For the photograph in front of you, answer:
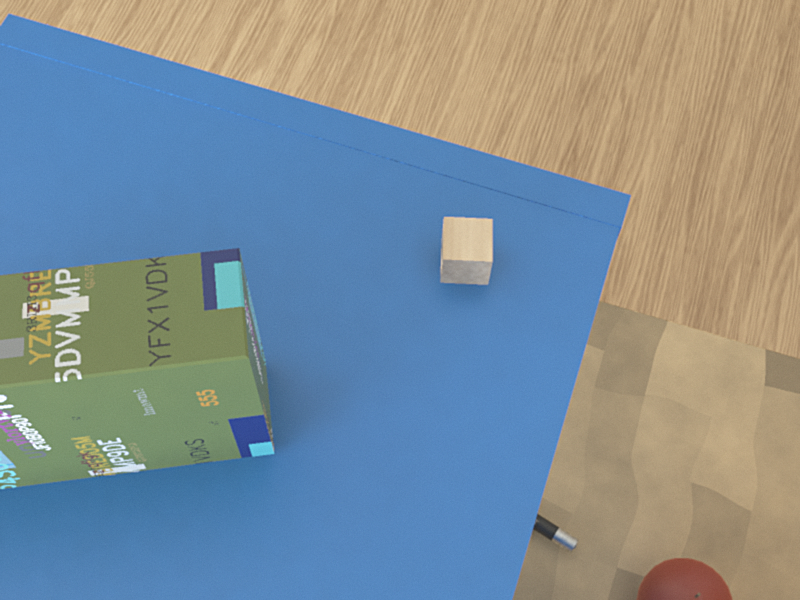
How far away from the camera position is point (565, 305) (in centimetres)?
42.2

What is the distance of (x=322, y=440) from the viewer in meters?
0.395

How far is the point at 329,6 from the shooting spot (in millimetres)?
2074

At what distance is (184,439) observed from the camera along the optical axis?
36.6 cm

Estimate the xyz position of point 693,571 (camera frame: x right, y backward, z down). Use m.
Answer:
(0.247, -0.907, 0.229)

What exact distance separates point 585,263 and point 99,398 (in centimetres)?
20.1

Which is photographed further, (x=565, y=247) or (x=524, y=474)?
(x=565, y=247)

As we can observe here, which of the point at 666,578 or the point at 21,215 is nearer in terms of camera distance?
the point at 21,215

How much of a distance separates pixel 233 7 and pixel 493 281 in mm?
1770

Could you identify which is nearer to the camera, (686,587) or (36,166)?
(36,166)

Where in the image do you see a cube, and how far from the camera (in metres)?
[466,250], 0.411 metres

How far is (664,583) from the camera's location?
0.904m

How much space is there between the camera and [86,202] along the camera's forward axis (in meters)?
0.440

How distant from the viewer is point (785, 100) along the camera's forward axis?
1.990 m

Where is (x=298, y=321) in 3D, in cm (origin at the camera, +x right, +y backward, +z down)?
(-3.9, -41.7, 0.8)

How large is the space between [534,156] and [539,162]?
1.5 centimetres

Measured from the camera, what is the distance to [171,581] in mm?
371

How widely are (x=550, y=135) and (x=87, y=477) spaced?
5.401 ft
